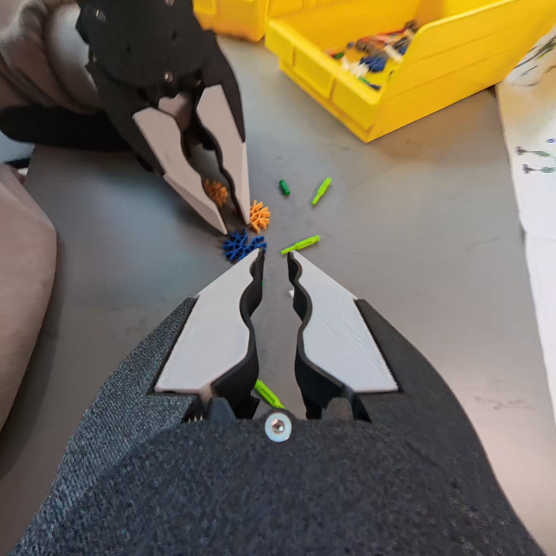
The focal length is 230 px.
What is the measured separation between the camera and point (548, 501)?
0.459ft

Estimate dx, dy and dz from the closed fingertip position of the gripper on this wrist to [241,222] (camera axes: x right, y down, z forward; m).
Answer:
(-0.034, -0.038, 0.070)

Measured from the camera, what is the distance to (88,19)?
0.14m

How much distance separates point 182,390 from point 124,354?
139mm

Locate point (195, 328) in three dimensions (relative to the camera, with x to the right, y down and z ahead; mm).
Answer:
(-29, 18, 83)

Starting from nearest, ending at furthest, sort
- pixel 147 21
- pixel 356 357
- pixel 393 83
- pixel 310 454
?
pixel 310 454 < pixel 356 357 < pixel 147 21 < pixel 393 83

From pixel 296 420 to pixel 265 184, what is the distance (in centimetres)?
23.1

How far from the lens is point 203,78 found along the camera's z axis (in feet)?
0.56

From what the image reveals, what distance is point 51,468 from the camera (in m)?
0.14

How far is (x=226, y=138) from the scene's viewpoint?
18.4 centimetres

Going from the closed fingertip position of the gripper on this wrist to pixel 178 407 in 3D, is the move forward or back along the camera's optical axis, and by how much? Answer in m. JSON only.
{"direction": "back", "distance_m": 0.093}

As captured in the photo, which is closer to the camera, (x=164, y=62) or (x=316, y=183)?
(x=164, y=62)

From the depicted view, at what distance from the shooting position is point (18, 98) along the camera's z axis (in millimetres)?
237

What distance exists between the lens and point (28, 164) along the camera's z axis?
24.6cm

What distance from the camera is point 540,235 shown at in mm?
222

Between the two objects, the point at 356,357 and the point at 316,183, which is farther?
the point at 316,183

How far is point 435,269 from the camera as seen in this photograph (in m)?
0.21

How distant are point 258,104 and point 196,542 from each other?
0.38 metres

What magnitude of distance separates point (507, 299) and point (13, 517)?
0.37 metres

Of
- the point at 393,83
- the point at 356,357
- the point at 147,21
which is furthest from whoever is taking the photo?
the point at 393,83

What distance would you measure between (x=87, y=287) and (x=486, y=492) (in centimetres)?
24.6

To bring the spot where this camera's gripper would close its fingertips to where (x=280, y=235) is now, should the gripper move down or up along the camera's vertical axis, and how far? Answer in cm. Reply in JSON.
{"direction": "up", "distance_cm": 2.5}

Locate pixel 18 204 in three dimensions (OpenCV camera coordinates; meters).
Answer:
(-0.208, -0.059, 0.187)

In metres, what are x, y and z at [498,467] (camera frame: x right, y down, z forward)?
(0.139, 0.119, 0.147)

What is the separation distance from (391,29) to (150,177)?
1.505ft

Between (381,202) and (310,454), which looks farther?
(381,202)

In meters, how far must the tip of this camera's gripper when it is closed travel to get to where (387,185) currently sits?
0.17
